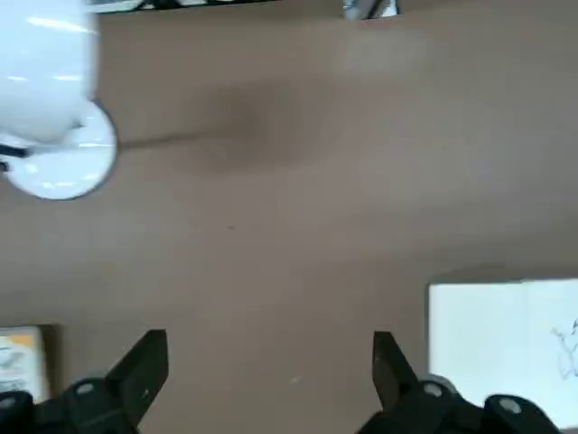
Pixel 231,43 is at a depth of 47.0 cm.
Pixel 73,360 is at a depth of 45.5 cm.
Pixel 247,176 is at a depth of 47.4 cm.
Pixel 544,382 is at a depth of 50.5 cm.
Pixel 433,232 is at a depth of 49.7 cm.
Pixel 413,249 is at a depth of 49.5 cm.
